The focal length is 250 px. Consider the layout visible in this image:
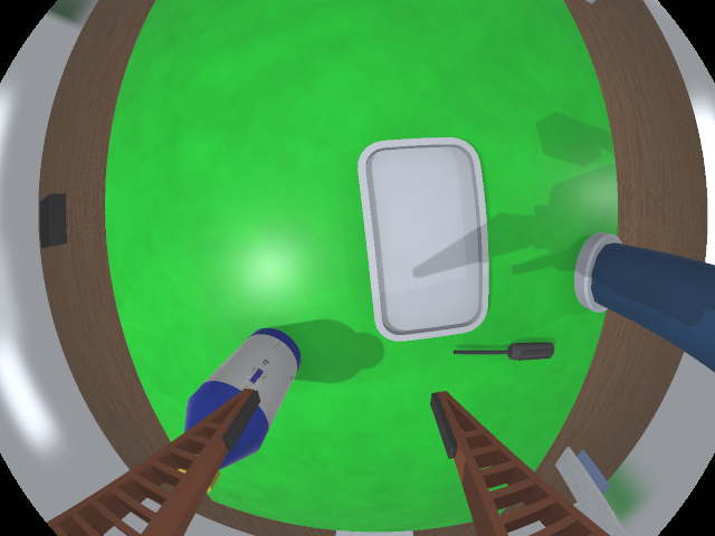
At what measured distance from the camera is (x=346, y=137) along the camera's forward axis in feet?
0.63

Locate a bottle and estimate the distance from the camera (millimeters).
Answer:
[254, 370], 162 millimeters

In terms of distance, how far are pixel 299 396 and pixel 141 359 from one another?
0.26 meters

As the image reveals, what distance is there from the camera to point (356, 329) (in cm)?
22.3

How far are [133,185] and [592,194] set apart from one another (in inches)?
21.15

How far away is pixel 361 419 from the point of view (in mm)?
244

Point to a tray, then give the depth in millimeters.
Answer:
[425, 236], 201 millimeters

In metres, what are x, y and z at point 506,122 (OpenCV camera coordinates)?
(0.140, -0.136, 0.178)

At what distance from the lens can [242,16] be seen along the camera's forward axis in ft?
0.54

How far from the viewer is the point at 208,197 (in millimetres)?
208

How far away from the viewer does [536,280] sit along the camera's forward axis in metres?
0.20

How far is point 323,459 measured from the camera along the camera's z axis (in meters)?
0.26

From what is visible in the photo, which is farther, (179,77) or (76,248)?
(76,248)

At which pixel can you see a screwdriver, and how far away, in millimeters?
[517, 351], 201 millimeters

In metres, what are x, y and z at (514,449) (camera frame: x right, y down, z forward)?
(0.232, 0.269, 0.250)

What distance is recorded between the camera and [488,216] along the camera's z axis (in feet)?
0.64

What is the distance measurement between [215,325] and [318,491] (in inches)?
12.42

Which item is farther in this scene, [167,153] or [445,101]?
[167,153]

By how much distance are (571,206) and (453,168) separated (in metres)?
0.14

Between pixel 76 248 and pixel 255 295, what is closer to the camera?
pixel 255 295
